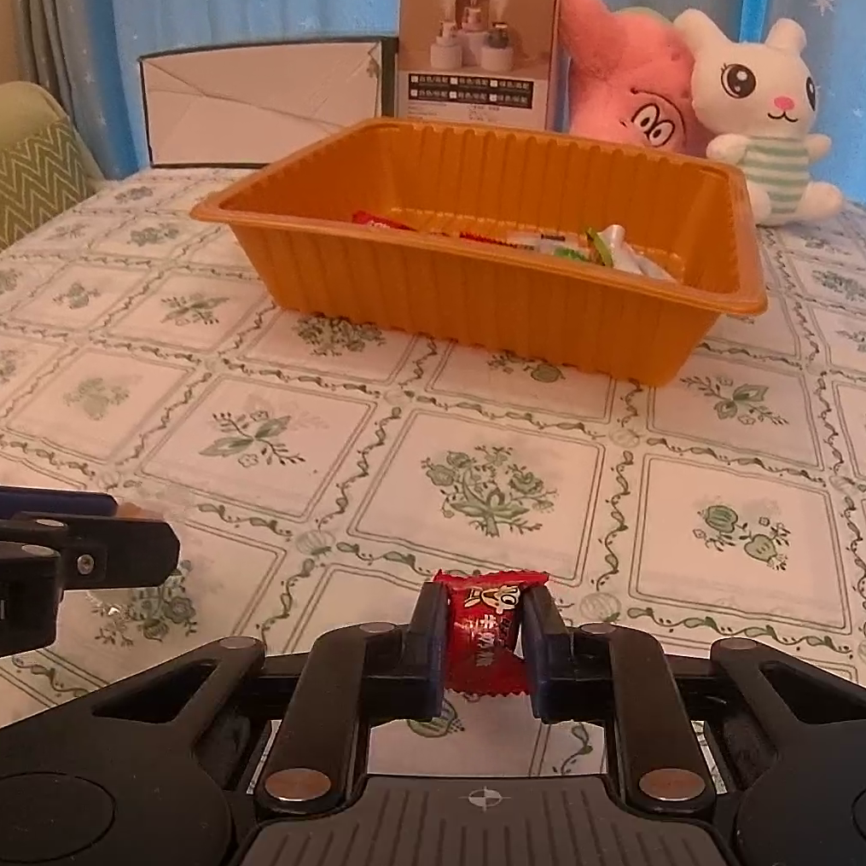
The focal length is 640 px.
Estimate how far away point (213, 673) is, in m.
0.077
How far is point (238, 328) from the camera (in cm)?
32.7
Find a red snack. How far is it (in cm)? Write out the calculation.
Pixel: (483, 602)
Endpoints: (491, 573), (491, 694)
Size in the image = 694 - 573 = 121 px
Actual size ≈ 2.7 cm
Depth = focal length × actual size / size in the image = 640 × 2.7 / 121 = 14.3 cm
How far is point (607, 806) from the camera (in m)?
0.054
